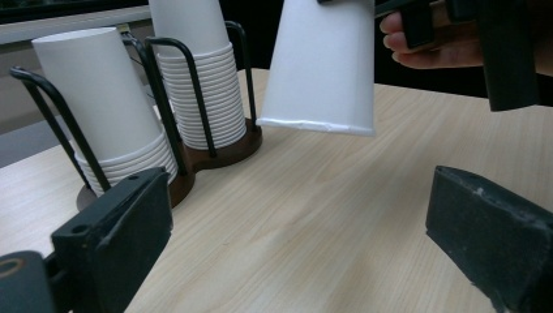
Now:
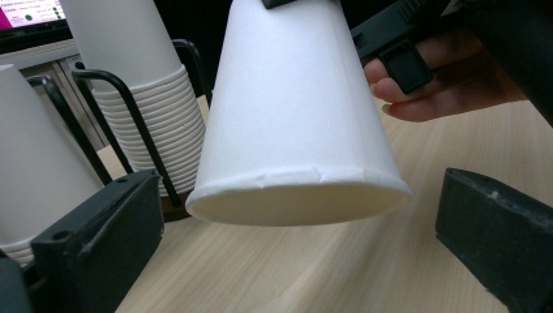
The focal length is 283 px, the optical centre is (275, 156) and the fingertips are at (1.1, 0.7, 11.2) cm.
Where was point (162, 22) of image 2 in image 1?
[218, 5]
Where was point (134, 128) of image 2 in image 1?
[191, 88]
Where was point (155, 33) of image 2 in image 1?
[213, 13]
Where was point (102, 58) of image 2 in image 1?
[172, 28]
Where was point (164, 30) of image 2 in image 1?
[220, 11]
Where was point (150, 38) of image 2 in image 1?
[209, 17]
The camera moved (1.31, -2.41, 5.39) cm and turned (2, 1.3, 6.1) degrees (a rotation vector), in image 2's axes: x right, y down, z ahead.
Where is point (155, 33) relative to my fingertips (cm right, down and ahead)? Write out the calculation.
Match in image 1: (213, 13)
Lens distortion: small
With the camera's turn undone = (213, 13) rotated by (-2, -1.3, -6.1) degrees = (193, 32)
Disparity in x = 193 - 155 = 38 px
Pixels from centre = 193 - 275 = -82 px
Depth = (focal length * move right - pixels from centre * move ahead) / disparity = (283 * 1.31 - (-82) * 5.39) / 38 = (370.73 - (-441.98)) / 38 = 812.71 / 38 = 21.4 cm
Right of the camera = (x - centre x) * depth / focal length = (155 - 275) * 21.4 / 283 = -9.1 cm
Down from the camera = (y - centre y) * depth / focal length = (33 - 156) * 21.4 / 283 = -9.3 cm
Offset = (right, down, depth) - fingertips = (-9.1, -9.3, 21.4) - (1.1, 0.7, 11.2) = (-10.2, -10.0, 10.2) cm
Between the fingers? no
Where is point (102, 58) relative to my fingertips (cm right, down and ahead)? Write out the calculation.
Match in image 1: (172, 28)
Lens distortion: small
With the camera's turn undone = (172, 28) rotated by (-2, -1.3, -6.1) degrees = (154, 50)
Disparity in x = 154 - 102 = 52 px
Pixels from centre = 154 - 275 = -121 px
Depth = (focal length * move right - pixels from centre * move ahead) / disparity = (283 * 1.31 - (-121) * 5.39) / 52 = (370.73 - (-652.19)) / 52 = 1022.92 / 52 = 19.7 cm
Right of the camera ≈ -12.2 cm
Down from the camera ≈ -6.9 cm
Offset = (right, down, depth) - fingertips = (-12.2, -6.9, 19.7) - (1.1, 0.7, 11.2) = (-13.3, -7.6, 8.5) cm
Between the fingers? no
